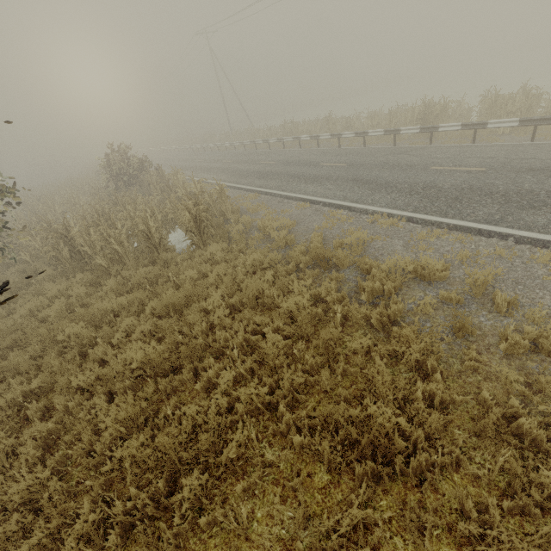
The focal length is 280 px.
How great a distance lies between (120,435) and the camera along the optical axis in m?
4.16

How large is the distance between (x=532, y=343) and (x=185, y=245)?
10281 millimetres

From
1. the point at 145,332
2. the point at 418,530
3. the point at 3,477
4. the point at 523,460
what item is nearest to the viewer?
the point at 418,530

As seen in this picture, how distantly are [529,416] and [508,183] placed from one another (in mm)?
7090

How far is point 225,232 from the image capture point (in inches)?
389

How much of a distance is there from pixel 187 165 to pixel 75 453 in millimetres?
26199

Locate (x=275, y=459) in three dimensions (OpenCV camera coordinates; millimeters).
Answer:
(-5, 2346, 3516)

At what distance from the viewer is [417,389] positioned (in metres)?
3.80

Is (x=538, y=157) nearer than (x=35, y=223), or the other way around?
(x=538, y=157)

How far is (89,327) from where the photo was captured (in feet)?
21.4

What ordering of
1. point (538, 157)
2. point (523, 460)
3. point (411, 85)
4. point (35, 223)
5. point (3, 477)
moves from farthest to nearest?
point (411, 85) > point (35, 223) > point (538, 157) > point (3, 477) > point (523, 460)

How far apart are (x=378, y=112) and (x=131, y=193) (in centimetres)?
1869

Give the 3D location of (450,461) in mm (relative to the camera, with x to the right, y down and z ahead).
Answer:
(1960, 2076, 3082)

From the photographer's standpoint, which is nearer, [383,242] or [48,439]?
[48,439]

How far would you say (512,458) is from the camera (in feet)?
9.76

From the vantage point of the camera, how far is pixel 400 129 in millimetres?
14297

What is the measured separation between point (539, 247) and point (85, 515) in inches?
340

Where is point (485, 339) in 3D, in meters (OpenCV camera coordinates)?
(3.24, 0.99, 4.25)

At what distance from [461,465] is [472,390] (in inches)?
40.2

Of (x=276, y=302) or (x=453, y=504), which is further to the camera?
(x=276, y=302)

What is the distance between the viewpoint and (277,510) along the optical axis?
322 centimetres

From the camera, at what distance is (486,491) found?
9.70 feet

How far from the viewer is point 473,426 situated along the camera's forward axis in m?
3.30
